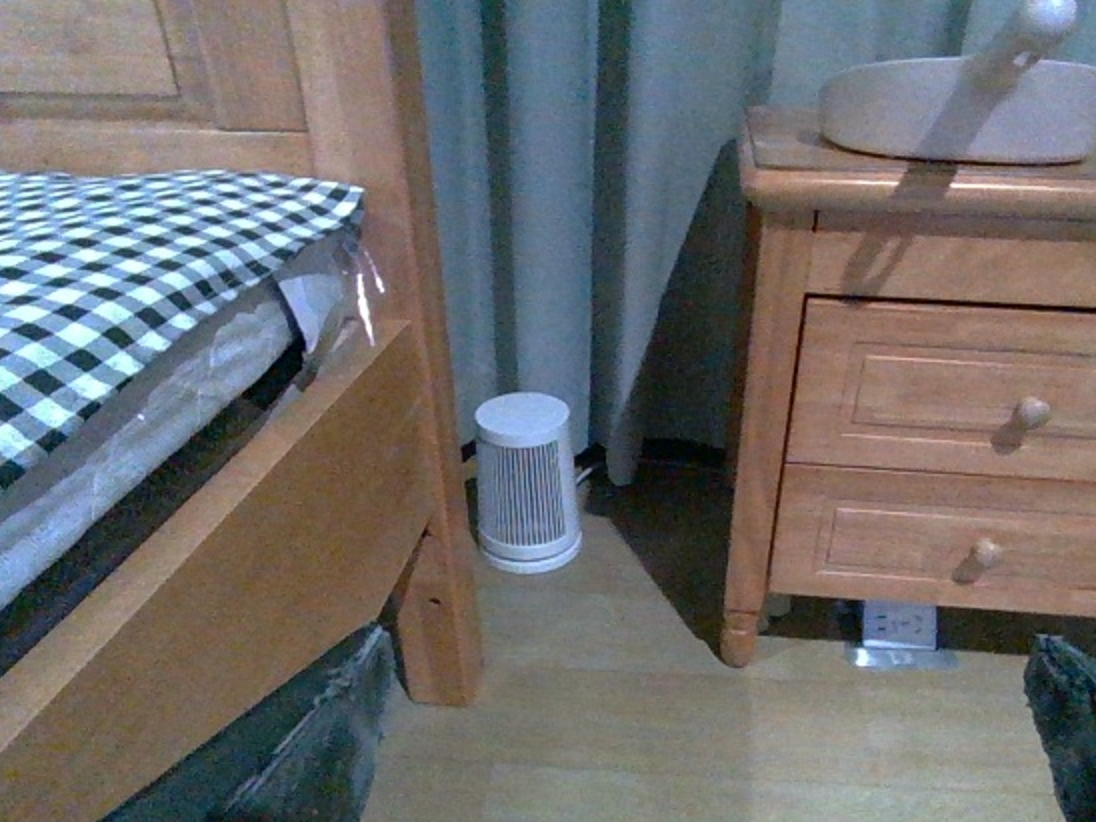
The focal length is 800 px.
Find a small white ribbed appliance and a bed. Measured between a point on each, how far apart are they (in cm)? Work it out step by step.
Small white ribbed appliance: at (525, 483), depth ≈ 91.4 cm
Bed: at (181, 503), depth ≈ 34.7 cm
Gap across the image ≈ 7.3 cm
Depth gap = 91.4 - 34.7 = 56.7 cm
Total distance = √(gap across the image² + depth gap²) = √(7.3² + 56.7²) = 57.2 cm
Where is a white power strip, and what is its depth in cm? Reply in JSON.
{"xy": [899, 625], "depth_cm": 88.0}
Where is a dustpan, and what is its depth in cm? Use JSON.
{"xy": [973, 105], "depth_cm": 56.2}
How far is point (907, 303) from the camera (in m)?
0.617
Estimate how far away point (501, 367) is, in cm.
103.3
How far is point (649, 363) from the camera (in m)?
1.042
